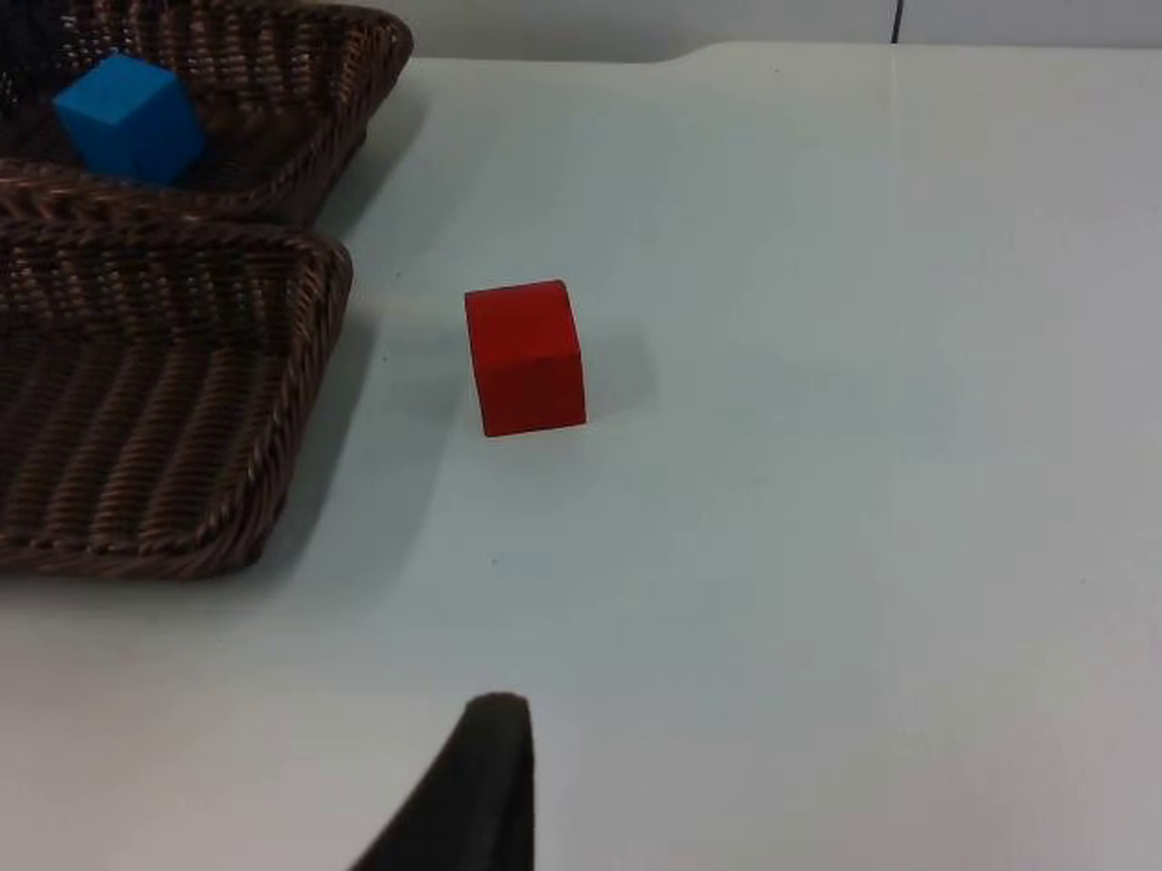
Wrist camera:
To make the blue cube near 128,118 bump the red cube near 523,356 by a sideways shove, should the shove go leftward or rightward, as the camera sees it? Format: JSON
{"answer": "rightward"}

If the blue cube near 128,118 and the red cube near 523,356 were both pushed leftward across the camera's view, which of the red cube near 523,356 or the blue cube near 128,118 would be in the lead? Format: JSON
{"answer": "the blue cube"}

